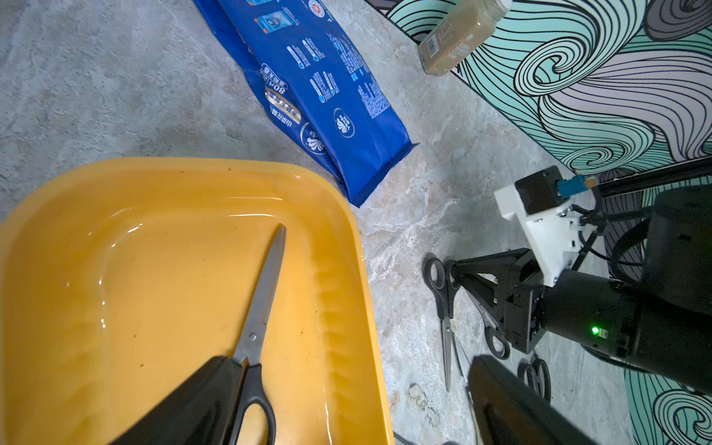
### From the fingertips, how far forward (along the gripper axis) is the scissors at (x=441, y=284), in inches?
~7.0 inches

### Relative to my fingertips, how far to the side is the scissors at (x=441, y=284), in inches?
right by 4.3 inches

